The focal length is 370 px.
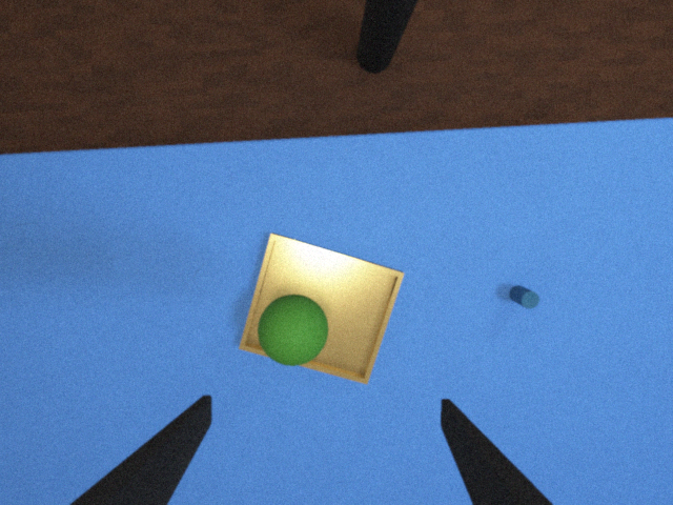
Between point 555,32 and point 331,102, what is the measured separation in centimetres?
58.7

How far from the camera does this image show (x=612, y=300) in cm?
39.3

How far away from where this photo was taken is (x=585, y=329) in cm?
39.7

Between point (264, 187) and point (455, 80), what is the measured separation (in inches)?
30.68

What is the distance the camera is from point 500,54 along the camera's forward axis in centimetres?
93.6

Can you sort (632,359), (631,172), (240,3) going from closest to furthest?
(631,172) → (632,359) → (240,3)

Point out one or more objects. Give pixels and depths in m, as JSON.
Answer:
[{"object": "cap", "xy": [524, 297], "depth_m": 0.364}, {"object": "tray", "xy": [341, 295], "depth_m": 0.384}, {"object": "ball", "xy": [292, 329], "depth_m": 0.321}]

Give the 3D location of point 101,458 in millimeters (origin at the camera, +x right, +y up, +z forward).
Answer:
(-259, -226, 409)

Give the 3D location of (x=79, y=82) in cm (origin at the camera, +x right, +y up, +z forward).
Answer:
(-64.2, 42.4, 92.7)

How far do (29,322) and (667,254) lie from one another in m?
0.67

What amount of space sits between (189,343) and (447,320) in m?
0.27

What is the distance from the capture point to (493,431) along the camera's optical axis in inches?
16.24

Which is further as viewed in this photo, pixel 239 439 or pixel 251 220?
pixel 239 439

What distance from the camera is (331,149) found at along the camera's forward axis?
366mm

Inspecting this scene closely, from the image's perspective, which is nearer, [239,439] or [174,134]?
[239,439]

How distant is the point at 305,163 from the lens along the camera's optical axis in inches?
14.46

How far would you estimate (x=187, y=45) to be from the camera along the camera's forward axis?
0.92 m

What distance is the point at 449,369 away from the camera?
1.316 ft
